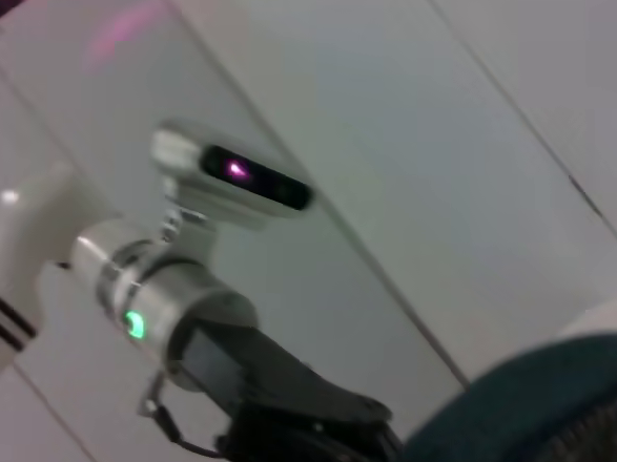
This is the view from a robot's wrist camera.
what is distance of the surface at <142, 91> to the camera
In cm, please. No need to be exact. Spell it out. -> one hundred thirty-five centimetres
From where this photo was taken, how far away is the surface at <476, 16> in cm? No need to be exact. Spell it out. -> fifty-seven centimetres
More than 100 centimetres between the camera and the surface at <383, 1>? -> nope
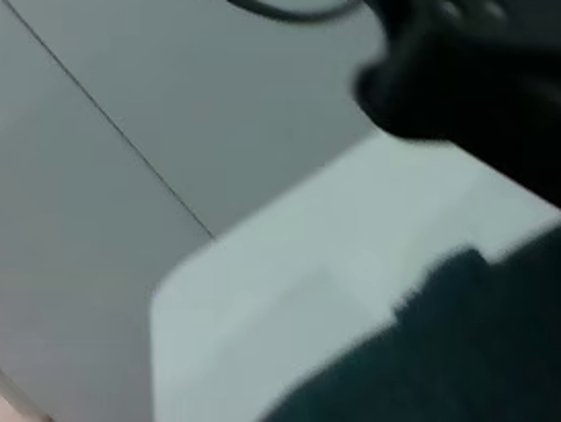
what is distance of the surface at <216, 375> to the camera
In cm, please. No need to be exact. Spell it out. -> sixty-one centimetres
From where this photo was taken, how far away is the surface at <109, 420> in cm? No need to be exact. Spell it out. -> one hundred seventy-nine centimetres
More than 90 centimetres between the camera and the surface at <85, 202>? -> yep
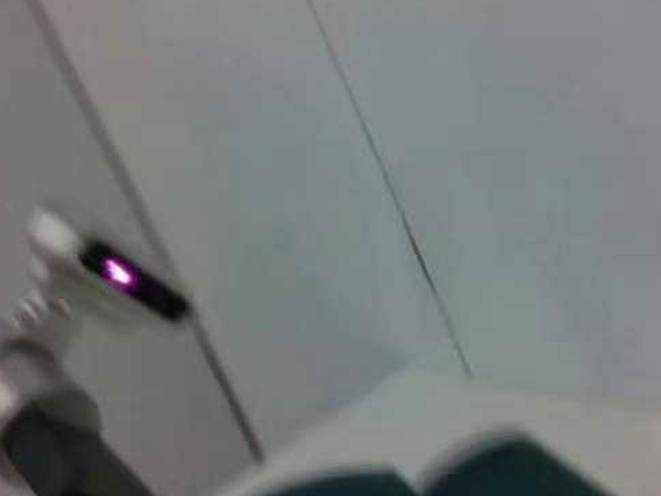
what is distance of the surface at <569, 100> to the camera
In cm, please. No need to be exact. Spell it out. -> fifty-six centimetres
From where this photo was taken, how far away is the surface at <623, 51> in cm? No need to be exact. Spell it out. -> fifty-one centimetres
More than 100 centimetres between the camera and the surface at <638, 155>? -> nope
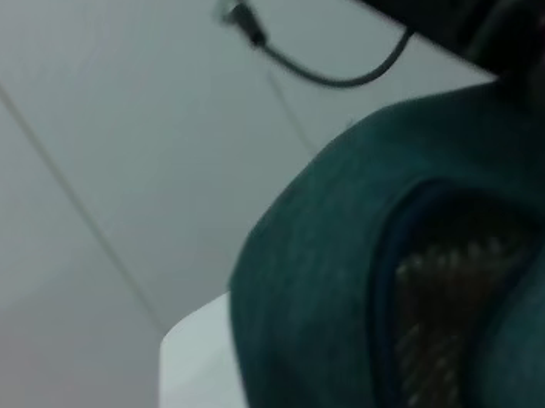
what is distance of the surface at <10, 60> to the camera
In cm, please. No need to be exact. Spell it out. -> one hundred thirty-nine centimetres
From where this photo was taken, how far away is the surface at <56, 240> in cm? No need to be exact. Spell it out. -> one hundred fifty centimetres
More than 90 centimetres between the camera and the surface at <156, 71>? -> yep
